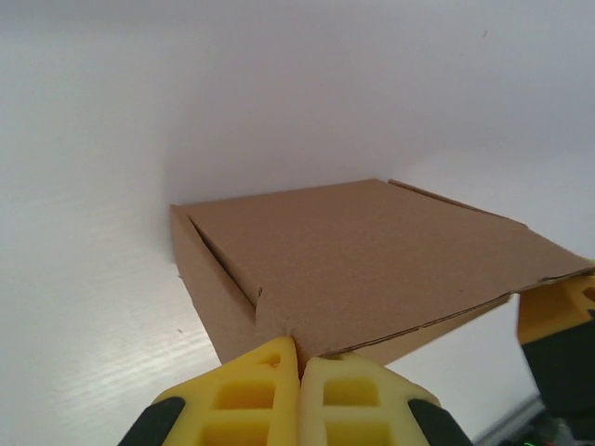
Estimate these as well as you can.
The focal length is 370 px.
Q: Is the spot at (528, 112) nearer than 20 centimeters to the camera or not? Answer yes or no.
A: No
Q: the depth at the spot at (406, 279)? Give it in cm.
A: Approx. 12.2 centimeters
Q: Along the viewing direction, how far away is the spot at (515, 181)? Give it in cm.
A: Approx. 34.2 centimeters
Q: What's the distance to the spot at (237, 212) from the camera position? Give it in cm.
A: Approx. 18.5 centimeters
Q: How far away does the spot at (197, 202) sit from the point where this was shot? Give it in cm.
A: Approx. 20.2 centimeters
